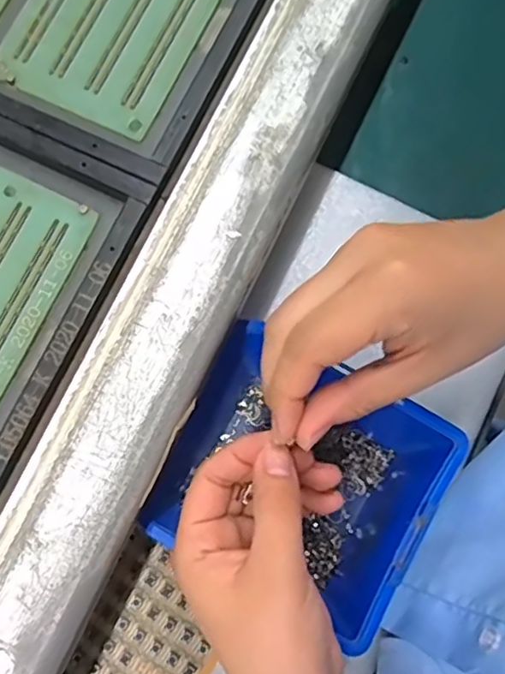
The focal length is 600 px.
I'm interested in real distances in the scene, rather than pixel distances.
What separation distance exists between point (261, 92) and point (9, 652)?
26.3cm

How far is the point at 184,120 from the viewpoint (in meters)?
0.279

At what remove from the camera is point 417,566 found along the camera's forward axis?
0.319 m

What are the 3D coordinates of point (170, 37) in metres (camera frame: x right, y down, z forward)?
(-0.042, -0.145, 0.298)

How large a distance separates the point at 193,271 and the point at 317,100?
0.100 metres

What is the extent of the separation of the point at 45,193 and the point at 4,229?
25 millimetres

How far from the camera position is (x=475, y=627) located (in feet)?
0.874

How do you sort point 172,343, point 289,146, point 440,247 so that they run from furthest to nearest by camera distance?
point 289,146 > point 172,343 > point 440,247

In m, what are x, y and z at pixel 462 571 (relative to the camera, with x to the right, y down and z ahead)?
(0.098, 0.113, 0.297)

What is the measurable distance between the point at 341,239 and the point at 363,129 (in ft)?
0.282

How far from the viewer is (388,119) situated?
1.403 feet

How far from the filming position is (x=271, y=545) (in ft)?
0.717

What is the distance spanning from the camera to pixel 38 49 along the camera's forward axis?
28.9cm

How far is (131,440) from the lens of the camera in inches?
9.52

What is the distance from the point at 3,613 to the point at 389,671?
0.202 metres

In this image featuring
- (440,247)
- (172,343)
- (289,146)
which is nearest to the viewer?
(440,247)

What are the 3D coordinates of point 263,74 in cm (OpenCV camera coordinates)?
(0.3, -12.1, 28.9)

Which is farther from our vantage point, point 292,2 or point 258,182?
point 292,2

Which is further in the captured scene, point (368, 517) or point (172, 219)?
point (368, 517)

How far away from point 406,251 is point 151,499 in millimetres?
195

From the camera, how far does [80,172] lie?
269 mm

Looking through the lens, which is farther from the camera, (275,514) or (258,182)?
(258,182)

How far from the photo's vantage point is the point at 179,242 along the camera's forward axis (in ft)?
0.870
